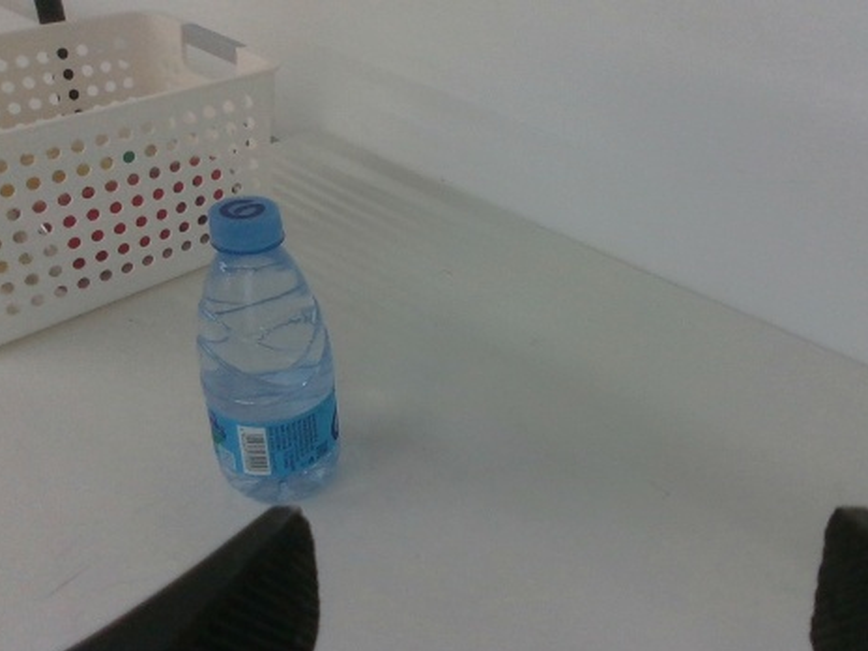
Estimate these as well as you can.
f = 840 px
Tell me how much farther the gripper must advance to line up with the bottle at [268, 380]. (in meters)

0.286 meters.

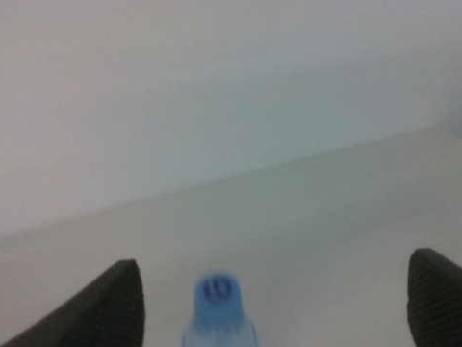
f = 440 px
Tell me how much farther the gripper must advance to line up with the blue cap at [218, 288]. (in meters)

0.157 meters.

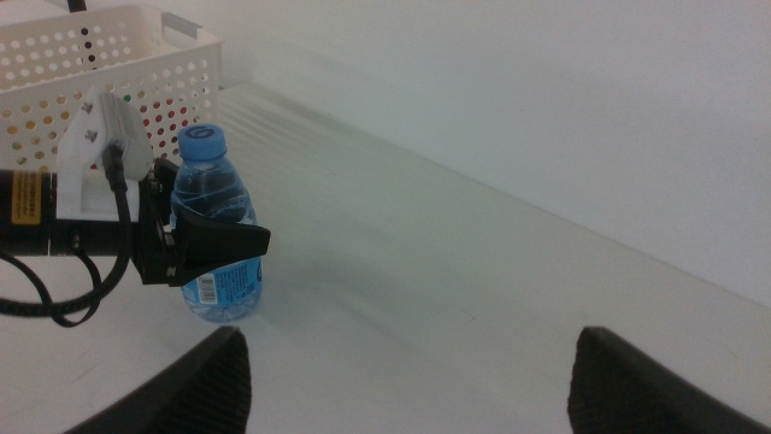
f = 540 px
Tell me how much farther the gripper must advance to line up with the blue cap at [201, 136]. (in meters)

0.283 meters.

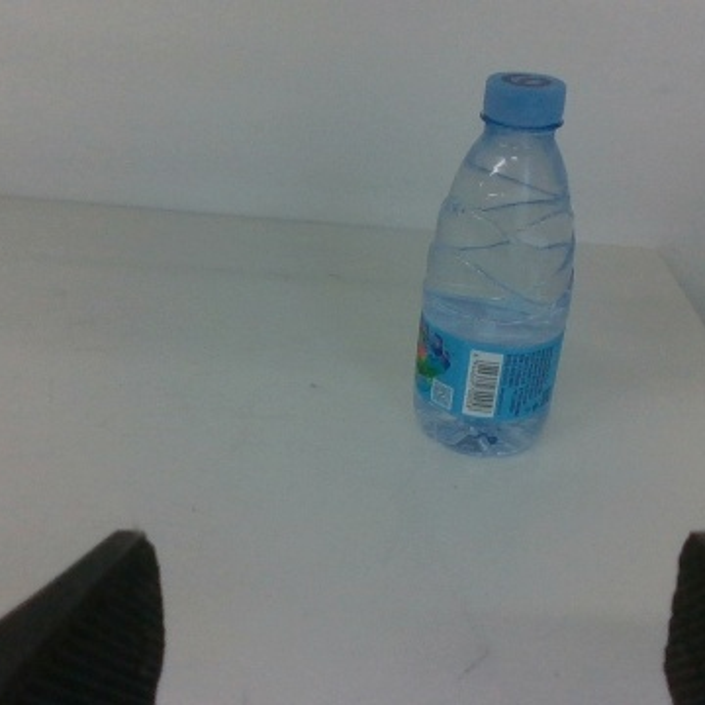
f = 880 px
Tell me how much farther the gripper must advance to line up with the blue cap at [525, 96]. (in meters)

0.262 meters.

